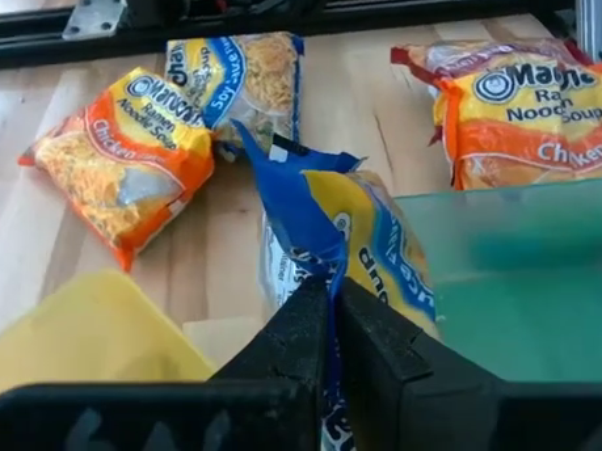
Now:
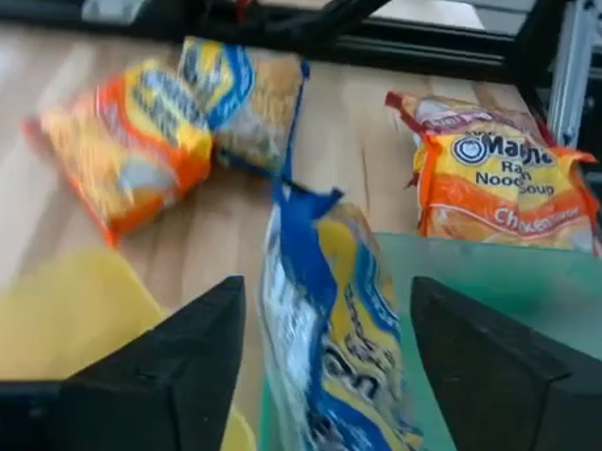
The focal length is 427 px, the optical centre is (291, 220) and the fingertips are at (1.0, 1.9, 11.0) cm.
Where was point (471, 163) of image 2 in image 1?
[499, 100]
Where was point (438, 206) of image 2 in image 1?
[471, 156]
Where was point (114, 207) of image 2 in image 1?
[120, 225]
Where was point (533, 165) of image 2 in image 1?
[572, 89]
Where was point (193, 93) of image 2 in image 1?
[184, 92]
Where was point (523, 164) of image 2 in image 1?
[561, 89]
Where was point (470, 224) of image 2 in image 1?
[511, 169]
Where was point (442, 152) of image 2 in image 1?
[464, 96]
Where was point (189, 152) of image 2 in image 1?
[188, 153]
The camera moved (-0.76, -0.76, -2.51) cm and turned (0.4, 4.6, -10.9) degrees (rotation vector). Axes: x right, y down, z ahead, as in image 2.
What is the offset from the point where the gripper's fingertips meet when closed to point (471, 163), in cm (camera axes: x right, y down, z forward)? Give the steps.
Same point in image 1: (499, 100)
Lens distortion: small
With the camera's turn undone = (499, 100) rotated by (-0.4, -4.6, 10.9) degrees = (476, 144)
Shift in y = 144 - 163 = -19 px
Pixels from centre = 144 - 220 = -76 px
Depth = (focal length · move down - pixels from centre · move ahead) / shift = (427 · (-0.76) - (-76) · (-2.51)) / (-19) = (-324.52 - 190.76) / (-19) = -515.28 / (-19) = 27.1 cm
Right of the camera ≈ 11.6 cm
Down from the camera ≈ -3.7 cm
Offset = (right, down, depth) - fingertips = (11.6, -3.7, 27.1) - (1.0, 1.9, 11.0) = (10.6, -5.6, 16.1) cm
If I closed now, would that point be between the fingertips? no
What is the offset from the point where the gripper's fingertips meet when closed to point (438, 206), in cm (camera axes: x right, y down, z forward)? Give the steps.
Same point in image 1: (471, 156)
Lens distortion: small
With the camera's turn undone = (471, 156) rotated by (-0.4, -4.6, 10.9) degrees = (440, 192)
Shift in y = 192 - 206 = -14 px
Pixels from centre = 192 - 220 = -28 px
Depth = (focal length · move down - pixels from centre · move ahead) / shift = (427 · (-0.76) - (-28) · (-2.51)) / (-14) = (-324.52 - 70.28) / (-14) = -394.8 / (-14) = 28.2 cm
Right of the camera = (x - centre x) · depth / focal length = (438 - 291) · 28.2 / 427 = 9.7 cm
Down from the camera = (y - centre y) · depth / focal length = (206 - 220) · 28.2 / 427 = -0.9 cm
Offset = (right, down, depth) - fingertips = (9.7, -0.9, 28.2) - (1.0, 1.9, 11.0) = (8.7, -2.8, 17.2) cm
If I closed now, would that point be between the fingertips? no
